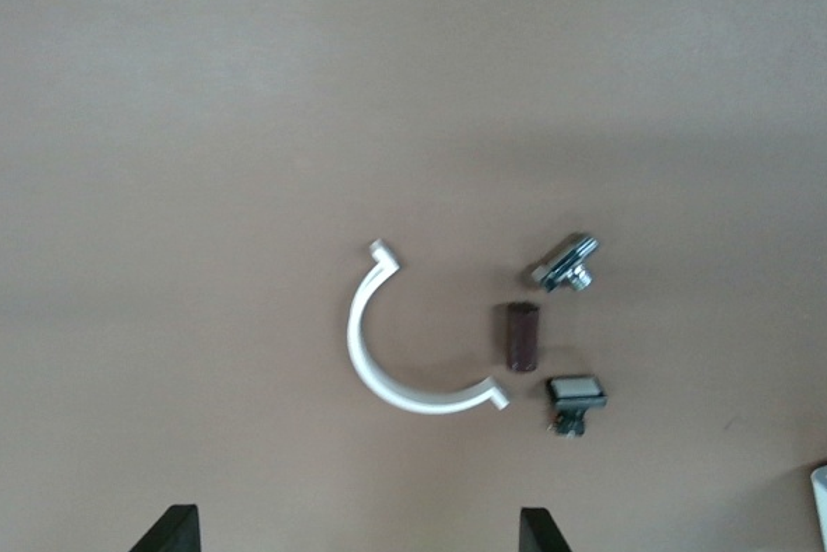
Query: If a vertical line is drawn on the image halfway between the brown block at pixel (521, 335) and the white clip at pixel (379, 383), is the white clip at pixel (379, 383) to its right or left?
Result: left
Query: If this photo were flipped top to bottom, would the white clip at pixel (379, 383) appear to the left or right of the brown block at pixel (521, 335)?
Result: left
